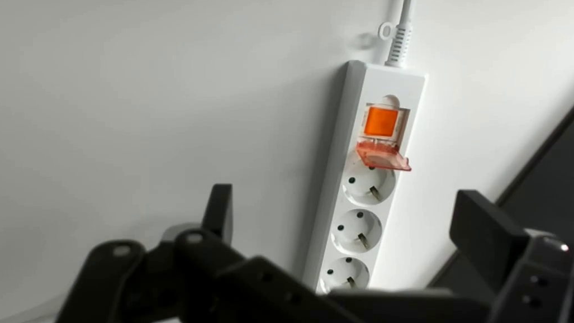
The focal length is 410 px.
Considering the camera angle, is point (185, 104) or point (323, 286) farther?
point (323, 286)

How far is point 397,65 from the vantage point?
312 millimetres

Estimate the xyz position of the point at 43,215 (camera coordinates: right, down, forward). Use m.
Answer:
(-0.199, 0.044, 0.328)

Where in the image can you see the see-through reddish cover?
[383, 158]

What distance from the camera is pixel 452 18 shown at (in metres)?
0.32

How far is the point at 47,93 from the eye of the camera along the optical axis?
29.8cm

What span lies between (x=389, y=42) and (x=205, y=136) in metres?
0.16

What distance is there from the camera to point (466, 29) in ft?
1.05

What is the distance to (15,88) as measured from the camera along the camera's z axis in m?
0.29

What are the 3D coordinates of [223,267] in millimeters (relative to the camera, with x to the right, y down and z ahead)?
(-15, 25, 97)

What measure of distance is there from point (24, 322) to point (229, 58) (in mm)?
294

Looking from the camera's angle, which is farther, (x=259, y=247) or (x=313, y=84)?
(x=259, y=247)

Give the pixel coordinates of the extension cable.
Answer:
(363, 206)

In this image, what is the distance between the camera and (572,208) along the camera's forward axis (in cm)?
37.7

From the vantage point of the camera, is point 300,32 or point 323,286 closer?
point 300,32

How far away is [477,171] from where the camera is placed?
361 millimetres

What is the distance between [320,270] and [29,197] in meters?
0.24

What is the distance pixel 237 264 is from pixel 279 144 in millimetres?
238

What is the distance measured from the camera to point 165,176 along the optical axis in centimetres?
32.9
